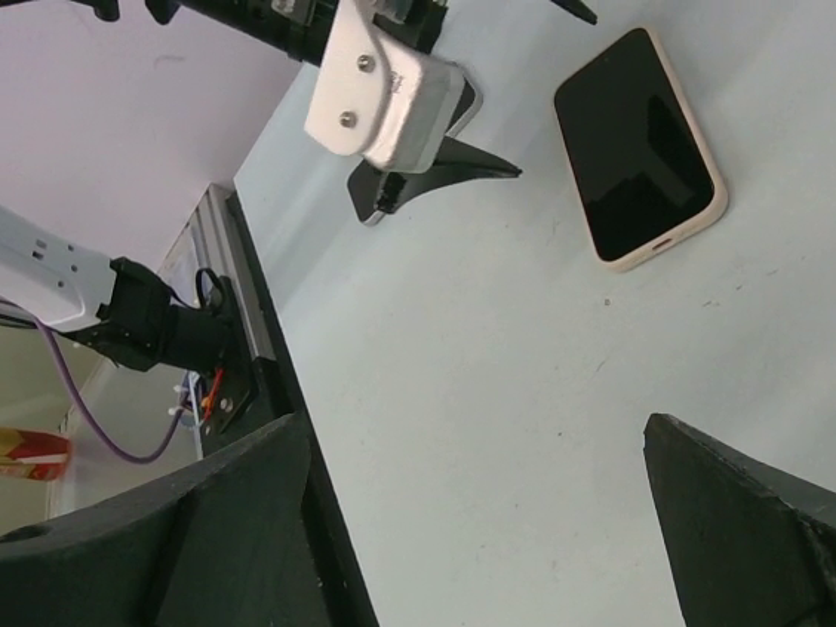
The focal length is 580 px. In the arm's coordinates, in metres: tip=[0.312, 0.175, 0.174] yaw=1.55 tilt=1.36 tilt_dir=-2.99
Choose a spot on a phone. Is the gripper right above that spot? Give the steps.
Phone: pixel (649, 186)
Spot straight below the gripper: (701, 505)
Offset right in the image: about 0.003 m
Offset up in the image: about 0.169 m
Image right, in the arm's axes = (cos(yaw), sin(yaw)) = (cos(1.55), sin(1.55)) = (0.021, 1.000)
Image up, in the arm's axes = (-sin(yaw), cos(yaw)) = (-1.000, 0.021)
Move = offset right * image right + offset up * image up = 0.003 * (0.021, 1.000) + 0.169 * (-1.000, 0.021) = (-0.169, 0.007) m
Goal = tip + move = (0.312, 0.175) + (-0.169, 0.007) = (0.143, 0.182) m
Distance to move = sqrt((-0.169)^2 + 0.007^2) = 0.169 m
Lined up (within 0.02 m)? 0.169 >= 0.02, so no
